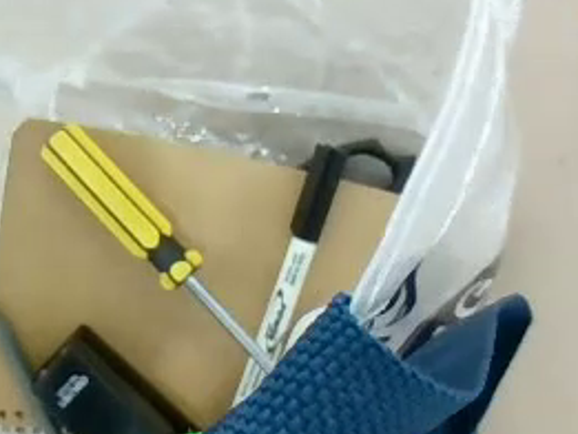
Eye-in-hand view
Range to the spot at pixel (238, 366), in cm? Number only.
36.2
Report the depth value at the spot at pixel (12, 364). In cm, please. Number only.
36.2
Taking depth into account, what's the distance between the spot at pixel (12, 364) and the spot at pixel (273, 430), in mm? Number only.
300
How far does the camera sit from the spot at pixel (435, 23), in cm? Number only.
34.4
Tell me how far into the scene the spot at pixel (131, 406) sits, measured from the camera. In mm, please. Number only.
347
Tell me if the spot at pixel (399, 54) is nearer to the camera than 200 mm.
No.
